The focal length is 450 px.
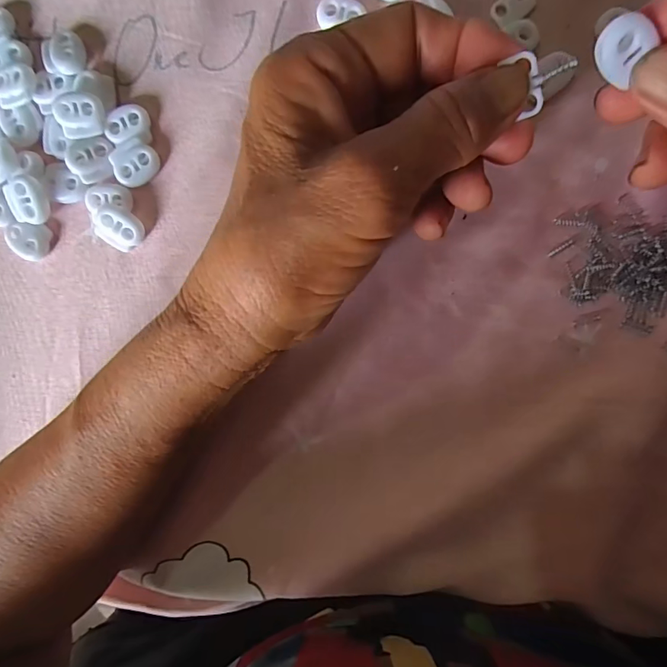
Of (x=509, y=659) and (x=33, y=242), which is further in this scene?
(x=33, y=242)

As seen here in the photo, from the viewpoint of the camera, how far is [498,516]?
207 mm

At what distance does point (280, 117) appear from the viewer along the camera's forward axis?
128 millimetres

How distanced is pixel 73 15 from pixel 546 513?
0.322 metres

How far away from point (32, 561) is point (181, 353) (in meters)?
0.109

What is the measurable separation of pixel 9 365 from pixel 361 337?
0.182 meters

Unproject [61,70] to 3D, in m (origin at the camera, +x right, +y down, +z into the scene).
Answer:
(-0.125, -0.121, 0.204)

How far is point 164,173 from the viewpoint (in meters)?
0.215

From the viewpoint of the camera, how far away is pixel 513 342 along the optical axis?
204 millimetres

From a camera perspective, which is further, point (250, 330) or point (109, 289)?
point (109, 289)

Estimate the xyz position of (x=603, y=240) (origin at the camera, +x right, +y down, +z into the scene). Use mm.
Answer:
(120, -41, 198)

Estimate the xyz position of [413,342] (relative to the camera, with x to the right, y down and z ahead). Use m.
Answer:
(0.037, 0.004, 0.210)

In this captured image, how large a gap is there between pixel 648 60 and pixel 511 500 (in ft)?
0.569

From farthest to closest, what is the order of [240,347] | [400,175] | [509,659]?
[509,659] > [240,347] > [400,175]

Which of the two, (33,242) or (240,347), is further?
(33,242)

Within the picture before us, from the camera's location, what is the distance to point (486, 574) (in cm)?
21.1

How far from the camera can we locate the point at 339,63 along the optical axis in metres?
0.131

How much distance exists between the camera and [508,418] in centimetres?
20.4

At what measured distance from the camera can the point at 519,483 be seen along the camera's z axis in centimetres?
20.3

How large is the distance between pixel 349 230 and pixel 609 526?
0.598 feet

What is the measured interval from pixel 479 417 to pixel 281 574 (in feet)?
0.396

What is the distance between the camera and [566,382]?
199 millimetres

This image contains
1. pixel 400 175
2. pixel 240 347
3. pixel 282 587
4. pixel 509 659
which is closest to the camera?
pixel 400 175
